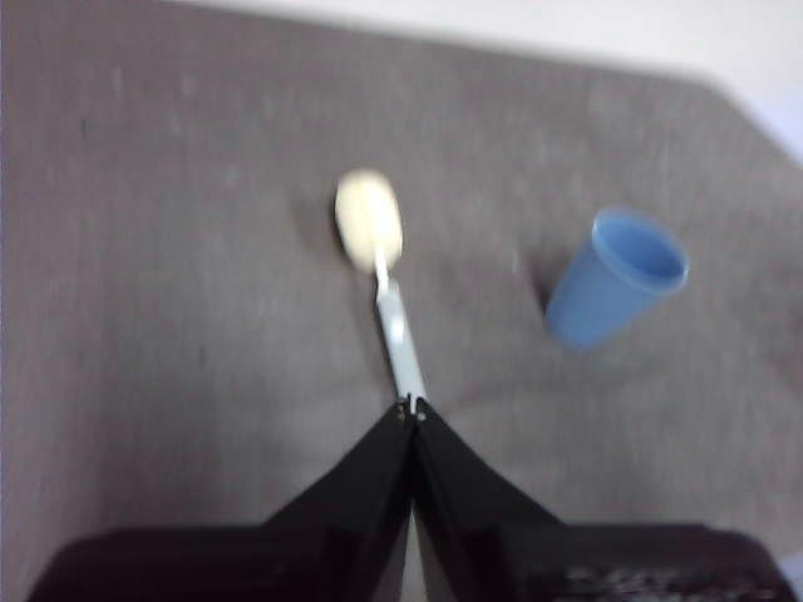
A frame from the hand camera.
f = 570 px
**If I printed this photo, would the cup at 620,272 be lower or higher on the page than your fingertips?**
In the photo, the cup at 620,272 appears higher than the fingertips.

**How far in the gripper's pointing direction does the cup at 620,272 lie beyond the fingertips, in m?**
0.306 metres more.

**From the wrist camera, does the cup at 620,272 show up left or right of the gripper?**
Should be right.

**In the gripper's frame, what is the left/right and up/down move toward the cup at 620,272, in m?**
Move 0.161 metres to the right and 0.061 metres down.

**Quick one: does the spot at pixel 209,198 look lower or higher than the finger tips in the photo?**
In the photo, the spot at pixel 209,198 appears higher than the finger tips.

